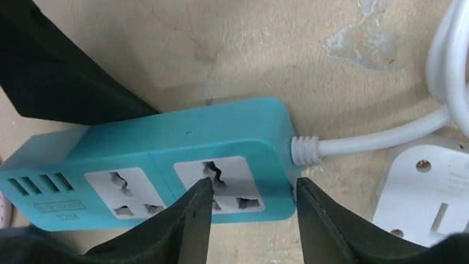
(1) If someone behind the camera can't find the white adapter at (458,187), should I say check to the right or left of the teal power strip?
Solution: right
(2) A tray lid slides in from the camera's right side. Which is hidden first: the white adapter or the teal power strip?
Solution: the white adapter
